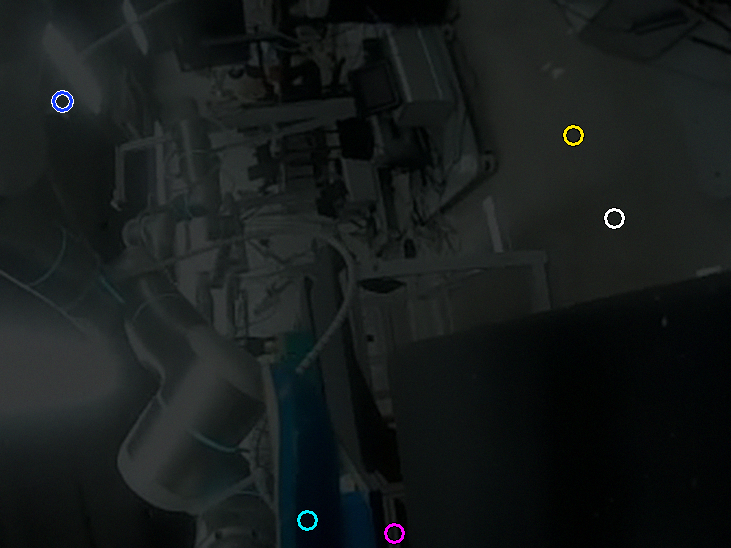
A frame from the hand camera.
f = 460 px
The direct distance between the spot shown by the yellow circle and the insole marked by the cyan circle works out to 51.6 inches.
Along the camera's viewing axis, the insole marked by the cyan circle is 3.0 inches out.
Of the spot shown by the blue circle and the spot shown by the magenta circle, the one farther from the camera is the spot shown by the blue circle.
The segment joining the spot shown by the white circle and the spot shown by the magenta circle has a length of 41.8 inches.
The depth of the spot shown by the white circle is 40.8 inches.
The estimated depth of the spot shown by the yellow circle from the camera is 45.5 inches.
